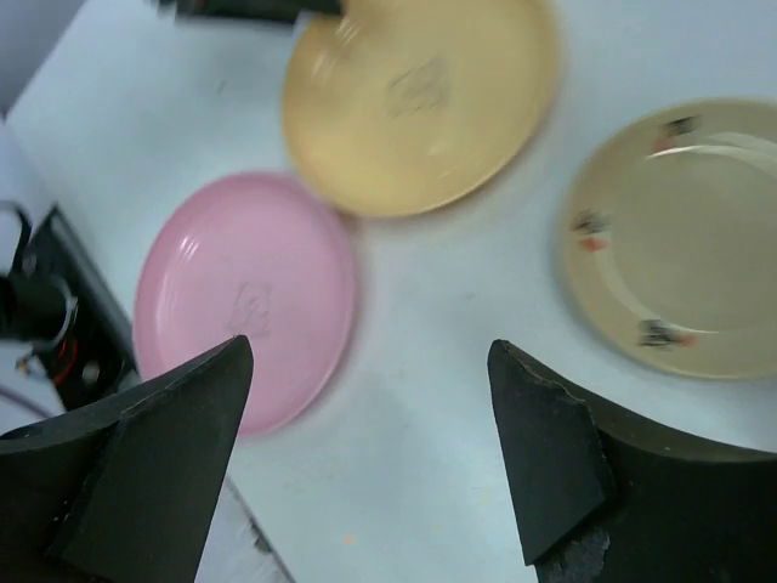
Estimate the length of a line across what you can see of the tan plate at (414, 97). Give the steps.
Real span ~ 18.9 cm
Edge pixels: (283, 108), (546, 108)
Span in pixels = 546 - 283 = 263 px
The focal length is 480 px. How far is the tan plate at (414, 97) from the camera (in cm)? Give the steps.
Depth = focal length * real span / span in pixels = 480 * 18.9 / 263 = 34.5 cm
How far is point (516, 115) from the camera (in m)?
0.309
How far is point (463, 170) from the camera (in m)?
0.317
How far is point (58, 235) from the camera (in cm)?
47.8
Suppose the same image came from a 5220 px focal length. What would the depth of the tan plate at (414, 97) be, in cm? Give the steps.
Depth = focal length * real span / span in pixels = 5220 * 18.9 / 263 = 375.1 cm
